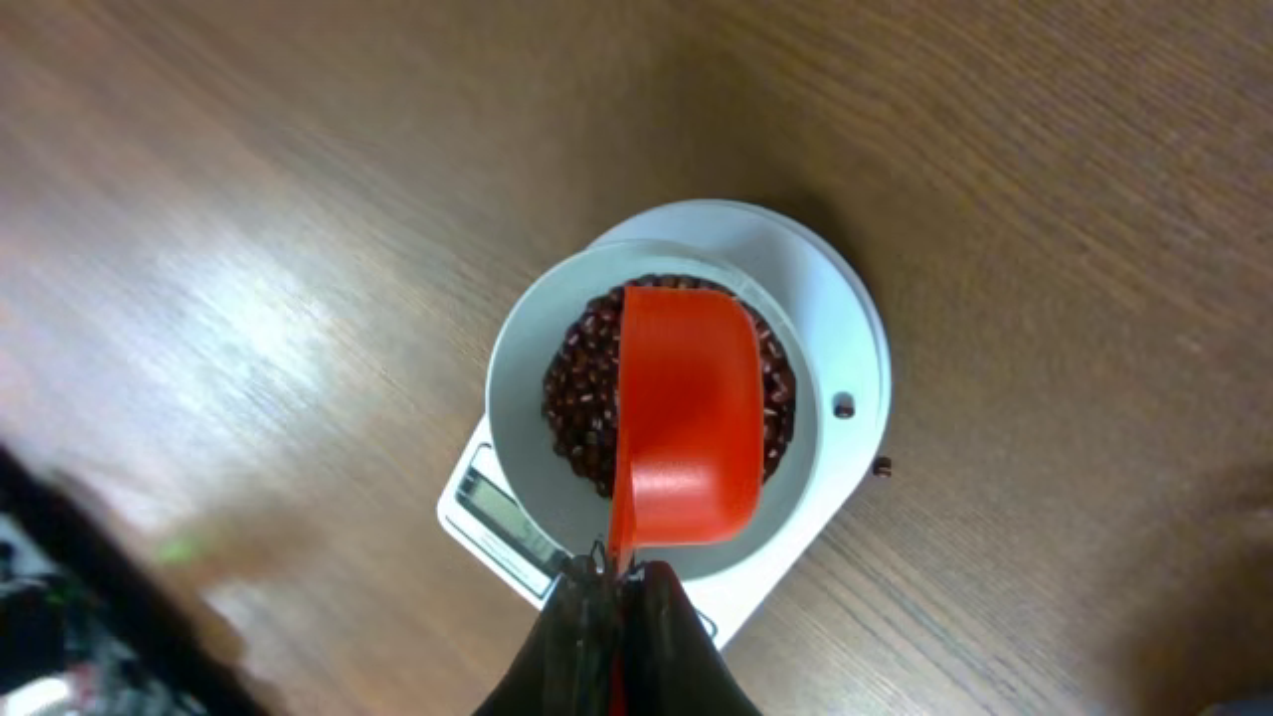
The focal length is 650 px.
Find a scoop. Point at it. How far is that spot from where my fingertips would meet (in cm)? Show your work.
Where the fingertips would meet: pixel (629, 593), depth: about 9.5 cm
Scoop: pixel (691, 398), depth: about 12.0 cm
Ahead = object depth - fingertip depth = 12.0 - 9.5 = 2.5 cm
Right of the fingertips: about 1.1 cm
Down from the fingertips: about -2.7 cm
Total distance = sqrt(ahead^2 + right^2 + down^2) = sqrt(2.5^2 + 1.1^2 + (-2.7)^2) = 3.8 cm
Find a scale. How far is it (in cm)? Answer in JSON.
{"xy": [730, 229], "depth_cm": 25.0}
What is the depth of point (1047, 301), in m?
0.253
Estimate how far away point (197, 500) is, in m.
0.413
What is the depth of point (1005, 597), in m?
0.269
